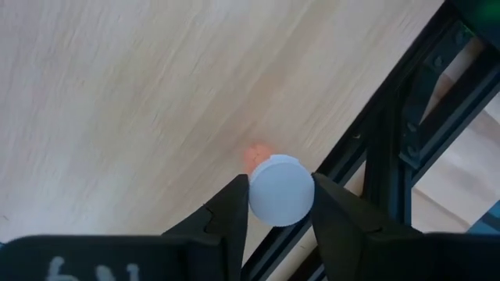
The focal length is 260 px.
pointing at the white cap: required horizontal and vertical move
1 millimeter to the right / 7 millimeters up
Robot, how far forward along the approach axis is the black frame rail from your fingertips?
55 millimeters
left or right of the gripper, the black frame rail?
Right
